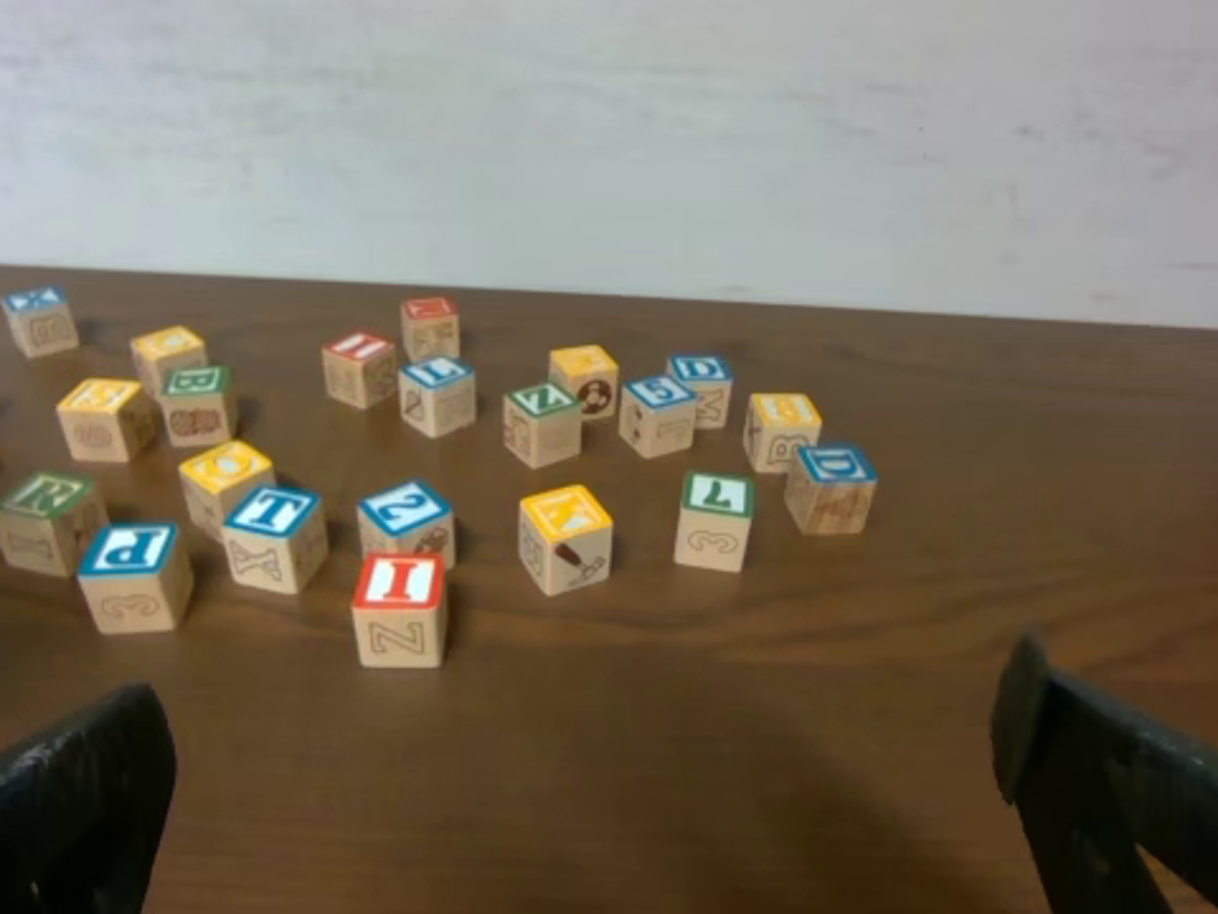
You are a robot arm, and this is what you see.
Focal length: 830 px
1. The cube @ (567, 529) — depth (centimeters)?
32.9 cm
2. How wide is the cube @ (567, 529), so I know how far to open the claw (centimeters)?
4.0 cm
